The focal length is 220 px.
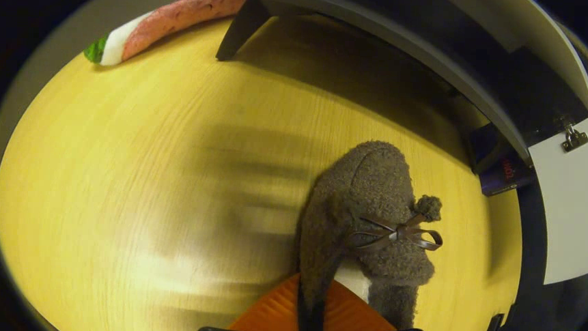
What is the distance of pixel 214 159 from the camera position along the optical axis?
0.574 ft

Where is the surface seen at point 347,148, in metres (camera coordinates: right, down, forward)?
(0.057, -0.021, 0.226)

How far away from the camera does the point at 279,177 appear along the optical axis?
187mm

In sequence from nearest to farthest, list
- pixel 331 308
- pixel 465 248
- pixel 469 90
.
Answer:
pixel 331 308 → pixel 469 90 → pixel 465 248

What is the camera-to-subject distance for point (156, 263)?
126 mm

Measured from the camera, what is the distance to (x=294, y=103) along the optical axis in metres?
0.228

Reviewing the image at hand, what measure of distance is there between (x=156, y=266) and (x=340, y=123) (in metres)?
0.237

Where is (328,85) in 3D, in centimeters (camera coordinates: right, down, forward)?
(4.1, -11.7, 26.1)

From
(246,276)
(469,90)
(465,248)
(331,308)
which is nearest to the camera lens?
(331,308)

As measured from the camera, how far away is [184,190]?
0.515 ft

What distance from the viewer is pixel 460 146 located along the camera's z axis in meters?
0.339

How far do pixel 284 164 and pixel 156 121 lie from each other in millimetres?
131

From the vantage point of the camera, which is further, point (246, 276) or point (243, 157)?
point (243, 157)

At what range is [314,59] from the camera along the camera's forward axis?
10.97 inches

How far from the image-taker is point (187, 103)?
18.9 cm

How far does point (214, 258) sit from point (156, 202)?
0.067 m

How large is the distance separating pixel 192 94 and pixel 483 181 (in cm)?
50.3

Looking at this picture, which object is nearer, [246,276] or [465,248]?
[246,276]

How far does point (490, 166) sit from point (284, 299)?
439 mm

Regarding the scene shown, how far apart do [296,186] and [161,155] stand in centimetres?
12.1

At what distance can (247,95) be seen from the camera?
0.214 m

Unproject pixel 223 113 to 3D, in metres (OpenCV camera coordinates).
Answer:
(-0.067, -0.057, 0.196)

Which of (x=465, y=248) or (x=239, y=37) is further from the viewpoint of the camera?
(x=465, y=248)
